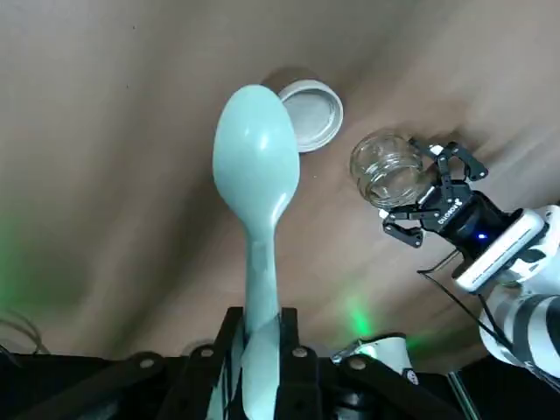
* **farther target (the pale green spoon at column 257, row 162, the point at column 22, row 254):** the point at column 22, row 254
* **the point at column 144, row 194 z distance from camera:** 438 millimetres
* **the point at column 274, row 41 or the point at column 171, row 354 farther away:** the point at column 171, row 354
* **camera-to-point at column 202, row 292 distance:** 622 millimetres
